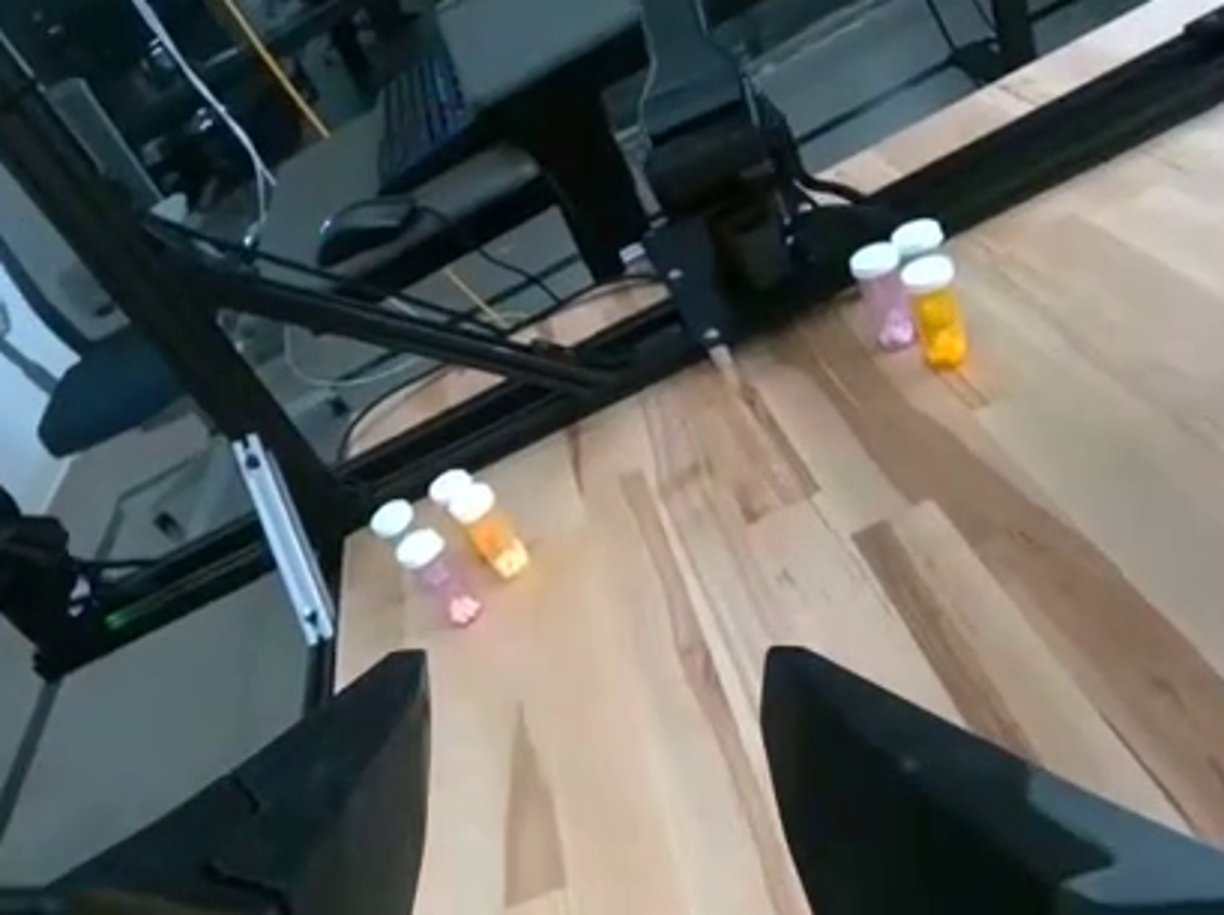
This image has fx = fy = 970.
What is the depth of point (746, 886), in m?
0.387
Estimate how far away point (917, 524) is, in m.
0.482
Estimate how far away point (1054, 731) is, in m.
0.374
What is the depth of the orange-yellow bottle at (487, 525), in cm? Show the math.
Actual size ≈ 6.4 cm
Endpoints: (461, 487), (519, 571)
Size in the image = √((519 − 461)² + (571 − 487)²) = 102 px
Depth = focal length × actual size ÷ size in the image = 970 × 6.4 ÷ 102 = 60.9 cm
